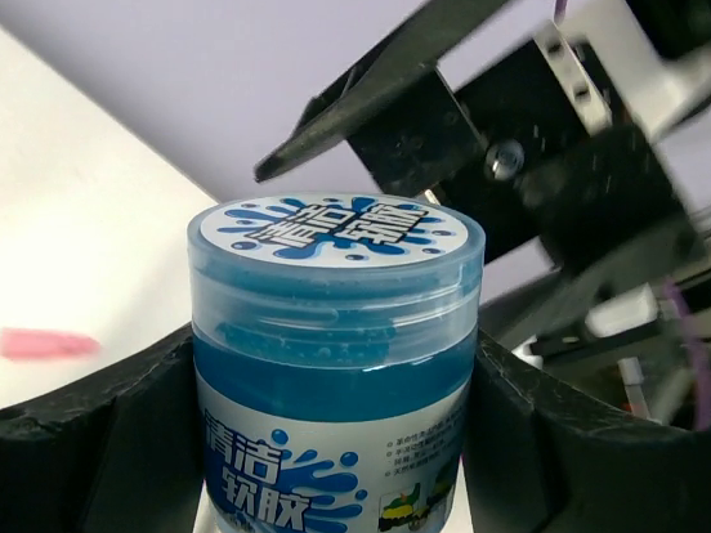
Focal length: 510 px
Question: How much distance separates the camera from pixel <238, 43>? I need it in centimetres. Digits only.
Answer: 66.2

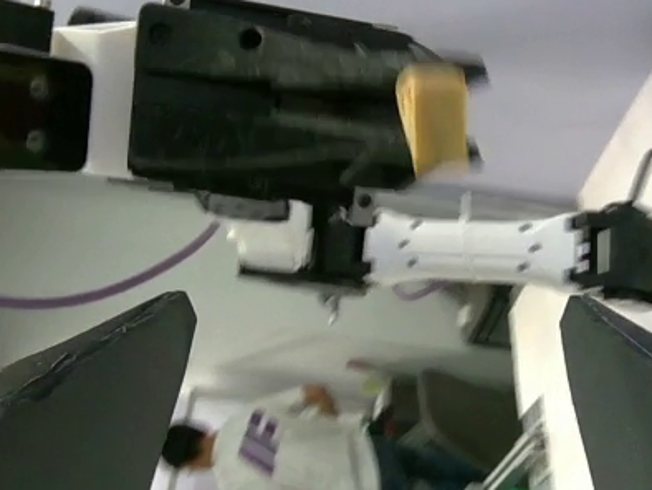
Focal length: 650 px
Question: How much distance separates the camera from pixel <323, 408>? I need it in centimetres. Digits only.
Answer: 331.7

